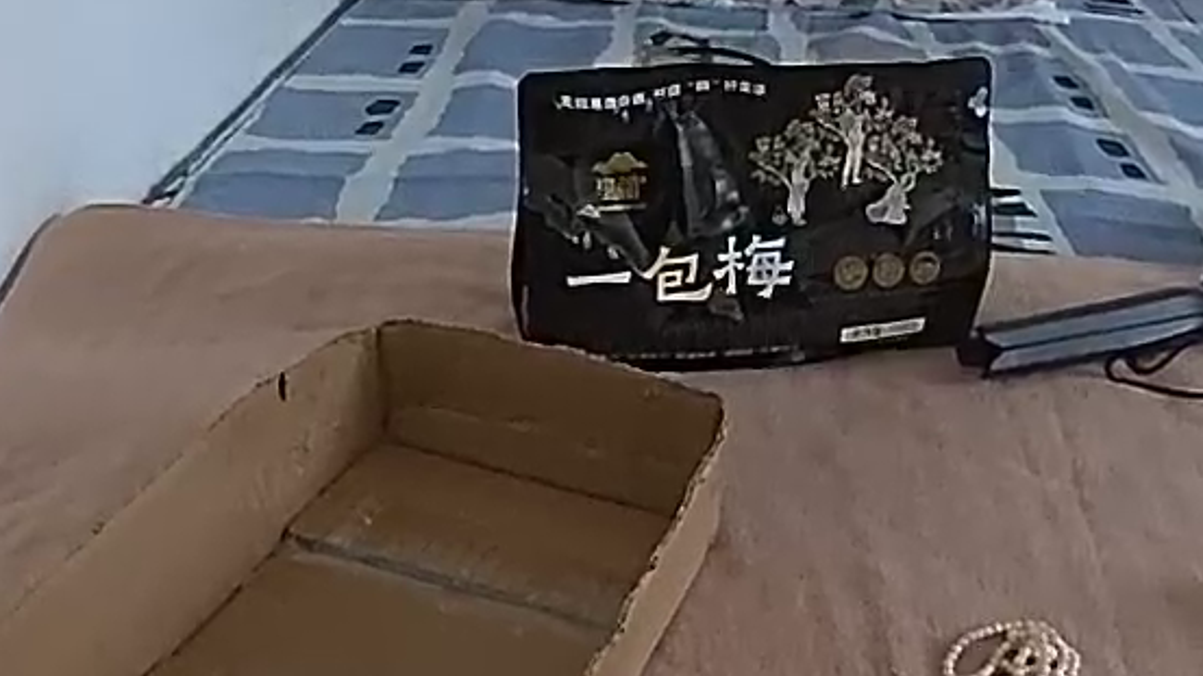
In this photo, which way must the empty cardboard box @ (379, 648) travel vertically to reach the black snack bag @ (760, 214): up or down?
up
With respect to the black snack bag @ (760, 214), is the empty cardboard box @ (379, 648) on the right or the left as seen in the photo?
left
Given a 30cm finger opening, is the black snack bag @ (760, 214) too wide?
nope
